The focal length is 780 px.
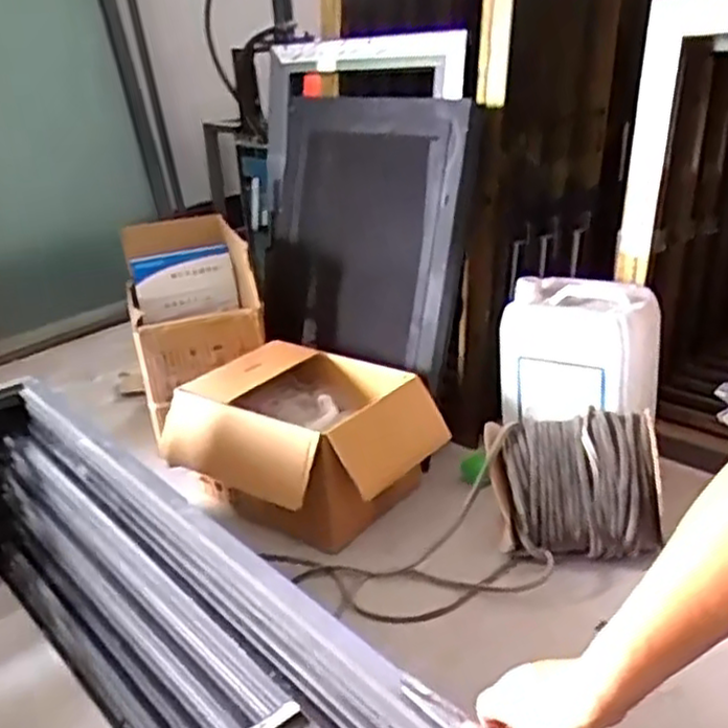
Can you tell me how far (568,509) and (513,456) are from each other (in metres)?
0.131

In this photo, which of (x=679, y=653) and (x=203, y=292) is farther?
(x=203, y=292)

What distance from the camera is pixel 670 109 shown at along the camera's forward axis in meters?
1.553

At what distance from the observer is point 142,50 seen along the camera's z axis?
259.6 centimetres

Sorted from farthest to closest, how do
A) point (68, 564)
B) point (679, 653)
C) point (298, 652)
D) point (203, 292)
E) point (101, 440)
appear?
point (203, 292)
point (68, 564)
point (101, 440)
point (298, 652)
point (679, 653)

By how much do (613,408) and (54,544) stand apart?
1.030 meters

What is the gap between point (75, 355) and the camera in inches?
102.60

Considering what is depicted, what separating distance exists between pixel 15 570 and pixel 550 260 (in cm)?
132.4

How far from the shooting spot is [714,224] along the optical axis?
1.850 metres

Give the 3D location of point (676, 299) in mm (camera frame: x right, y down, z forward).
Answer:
(715, -147, 1782)

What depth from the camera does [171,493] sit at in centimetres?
102.4

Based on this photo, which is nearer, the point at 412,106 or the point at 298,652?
the point at 298,652

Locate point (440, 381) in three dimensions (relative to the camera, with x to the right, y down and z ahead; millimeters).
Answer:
(173, 39, 1750)

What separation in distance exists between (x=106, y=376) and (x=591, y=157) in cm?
158.0

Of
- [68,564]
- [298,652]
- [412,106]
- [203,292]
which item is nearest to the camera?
[298,652]

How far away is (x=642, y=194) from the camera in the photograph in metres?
1.636

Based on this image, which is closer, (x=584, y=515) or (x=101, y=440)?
(x=101, y=440)

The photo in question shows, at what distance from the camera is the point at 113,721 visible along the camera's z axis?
1199mm

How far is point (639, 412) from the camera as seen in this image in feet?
4.649

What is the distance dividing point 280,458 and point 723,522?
1004 mm

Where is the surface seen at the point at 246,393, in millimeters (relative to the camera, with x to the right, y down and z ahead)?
(-244, 62, 1613)

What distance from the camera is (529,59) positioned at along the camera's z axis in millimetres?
1589

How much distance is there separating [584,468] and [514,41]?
33.53 inches
